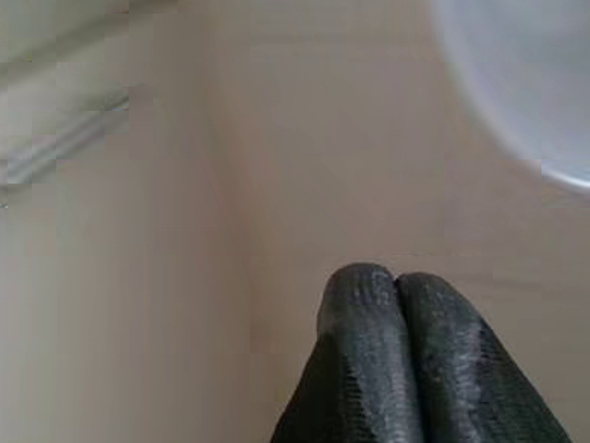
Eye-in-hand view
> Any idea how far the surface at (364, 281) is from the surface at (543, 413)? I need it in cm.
3 cm
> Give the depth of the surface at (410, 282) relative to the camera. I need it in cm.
9 cm
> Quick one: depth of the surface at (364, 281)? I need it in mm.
85 mm
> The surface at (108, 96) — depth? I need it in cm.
53 cm
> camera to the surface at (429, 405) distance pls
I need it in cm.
6 cm
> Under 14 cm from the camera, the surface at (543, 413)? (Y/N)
Y
